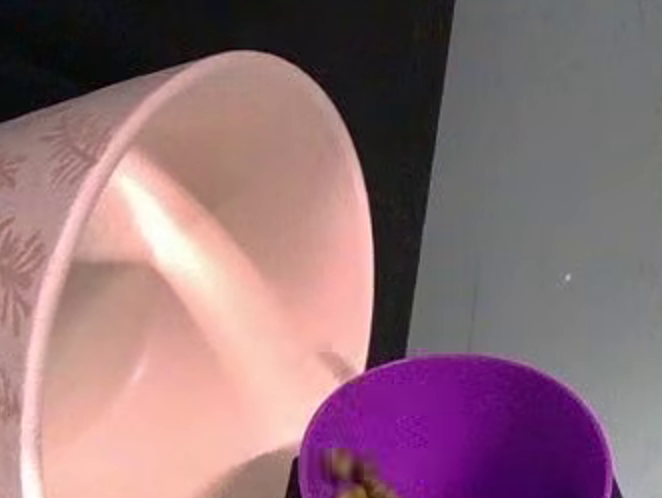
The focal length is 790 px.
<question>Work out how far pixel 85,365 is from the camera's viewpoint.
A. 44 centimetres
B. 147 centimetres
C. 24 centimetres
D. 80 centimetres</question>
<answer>C. 24 centimetres</answer>
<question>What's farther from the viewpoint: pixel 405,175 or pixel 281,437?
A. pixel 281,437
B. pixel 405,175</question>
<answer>B. pixel 405,175</answer>
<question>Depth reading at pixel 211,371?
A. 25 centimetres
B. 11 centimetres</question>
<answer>A. 25 centimetres</answer>
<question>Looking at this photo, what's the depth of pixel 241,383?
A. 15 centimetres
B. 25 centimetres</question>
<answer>B. 25 centimetres</answer>
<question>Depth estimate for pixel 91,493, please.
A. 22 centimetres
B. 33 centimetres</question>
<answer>A. 22 centimetres</answer>
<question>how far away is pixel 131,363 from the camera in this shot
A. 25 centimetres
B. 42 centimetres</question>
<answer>A. 25 centimetres</answer>
